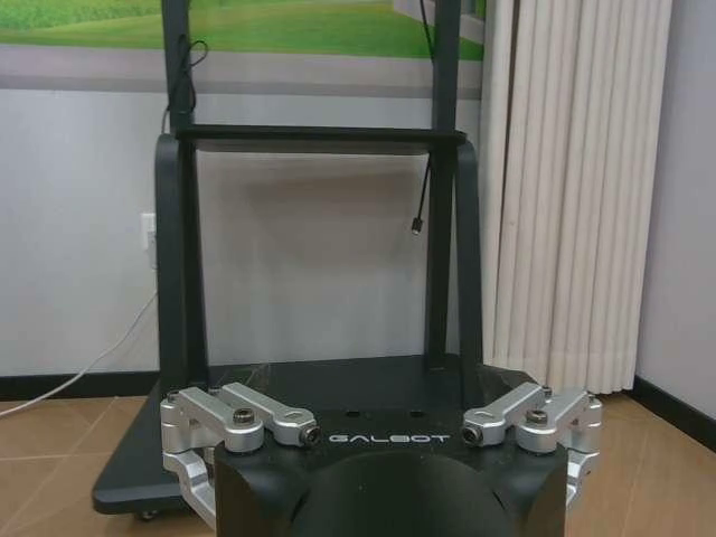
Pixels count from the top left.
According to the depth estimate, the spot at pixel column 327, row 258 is 41 inches from the camera.
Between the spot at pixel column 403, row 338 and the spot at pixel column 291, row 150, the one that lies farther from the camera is the spot at pixel column 403, row 338.
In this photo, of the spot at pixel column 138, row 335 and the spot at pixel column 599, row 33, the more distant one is the spot at pixel column 138, row 335.
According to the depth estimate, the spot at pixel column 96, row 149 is 37 inches from the camera.
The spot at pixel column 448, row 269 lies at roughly 38 inches from the camera.
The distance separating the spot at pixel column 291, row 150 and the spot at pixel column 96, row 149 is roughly 17 inches.
